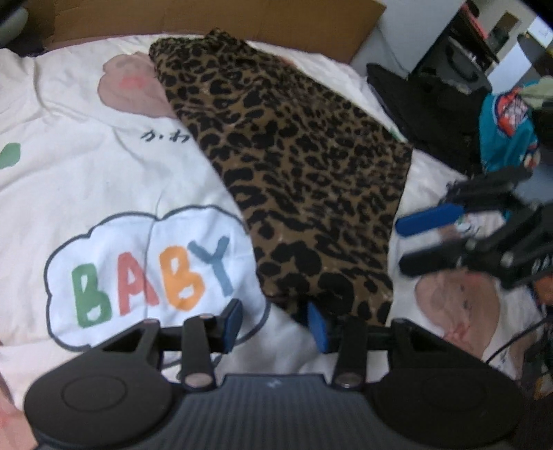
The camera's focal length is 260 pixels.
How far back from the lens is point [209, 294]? 17.1 centimetres from the camera.
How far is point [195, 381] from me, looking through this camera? The depth is 6.0 centimetres.
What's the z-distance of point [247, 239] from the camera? About 20.1 centimetres.
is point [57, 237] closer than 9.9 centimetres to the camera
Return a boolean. false
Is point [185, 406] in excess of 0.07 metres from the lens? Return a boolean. false
